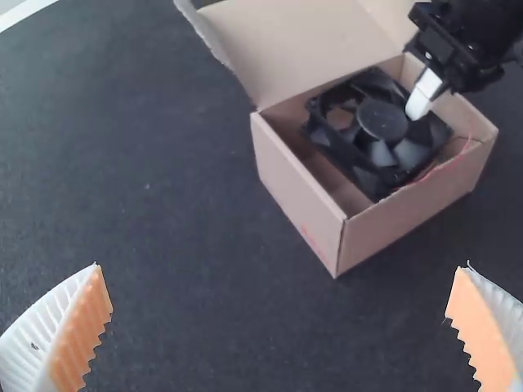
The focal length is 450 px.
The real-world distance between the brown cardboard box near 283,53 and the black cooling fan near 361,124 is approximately 3.9 in.
